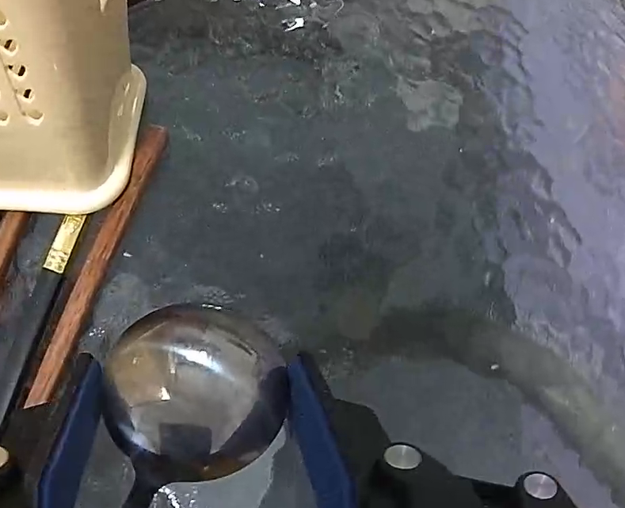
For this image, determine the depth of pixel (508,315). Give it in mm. 154
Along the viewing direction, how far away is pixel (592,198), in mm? 182
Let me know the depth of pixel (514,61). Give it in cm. 20.1
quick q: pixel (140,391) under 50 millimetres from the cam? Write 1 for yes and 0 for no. 0
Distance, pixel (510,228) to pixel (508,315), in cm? 3.1
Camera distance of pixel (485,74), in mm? 193
